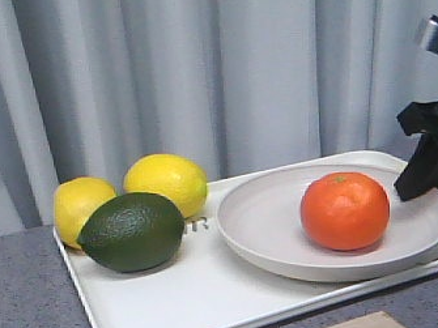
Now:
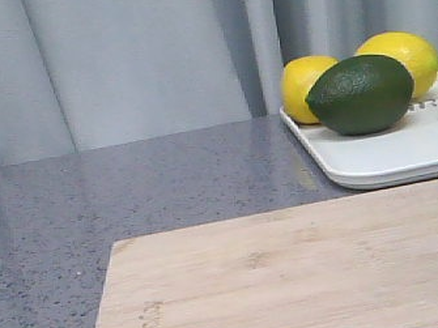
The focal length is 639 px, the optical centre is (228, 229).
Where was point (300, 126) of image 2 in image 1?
[73, 254]
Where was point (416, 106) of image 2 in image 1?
[189, 227]
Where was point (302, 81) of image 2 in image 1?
[74, 213]
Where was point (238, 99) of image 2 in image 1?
[7, 211]
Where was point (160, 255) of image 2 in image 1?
out of view
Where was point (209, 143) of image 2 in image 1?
out of view
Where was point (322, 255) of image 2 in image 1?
out of view
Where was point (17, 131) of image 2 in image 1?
out of view
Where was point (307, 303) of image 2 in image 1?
out of view
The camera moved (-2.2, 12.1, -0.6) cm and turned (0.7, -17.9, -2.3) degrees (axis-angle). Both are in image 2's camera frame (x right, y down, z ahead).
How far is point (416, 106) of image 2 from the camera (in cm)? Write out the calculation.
In image 1: (189, 227)
Lens distortion: small
Without the rotation = (189, 227) rotated by (-0.7, 17.9, 2.3) degrees = (392, 237)
Parallax in y = 237 - 106 = 131 px
Pixels from centre = 237 - 229 = 8 px
Depth = (focal length * move down - pixels from centre * move ahead) / parallax = (639 * 12.1 - 8 * (-0.6)) / 131 = (7731.9 - (-4.8)) / 131 = 7736.7 / 131 = 59.1 cm
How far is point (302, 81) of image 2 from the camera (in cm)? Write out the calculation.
In image 1: (74, 213)
Lens distortion: small
Without the rotation = (74, 213) rotated by (-0.7, 17.9, 2.3) degrees = (277, 219)
Parallax in y = 219 - 81 = 138 px
Pixels from centre = 219 - 229 = -10 px
Depth = (focal length * move down - pixels from centre * move ahead) / parallax = (639 * 12.1 - (-10) * (-0.6)) / 138 = (7731.9 - 6) / 138 = 7725.9 / 138 = 56.0 cm
